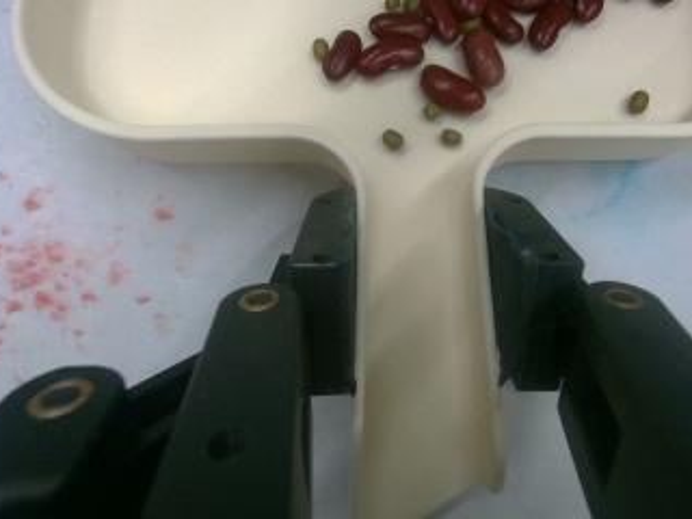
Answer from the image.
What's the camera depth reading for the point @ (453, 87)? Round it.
approx. 4 in
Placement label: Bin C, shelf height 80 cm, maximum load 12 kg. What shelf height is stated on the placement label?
The stated shelf height is 80 cm.
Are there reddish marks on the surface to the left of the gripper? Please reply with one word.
Yes
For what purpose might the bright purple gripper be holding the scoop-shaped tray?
The gripper is black, not purple.
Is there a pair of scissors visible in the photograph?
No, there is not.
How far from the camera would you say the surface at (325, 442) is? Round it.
approx. 4 in
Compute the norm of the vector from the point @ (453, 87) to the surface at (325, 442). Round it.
approx. 3 in
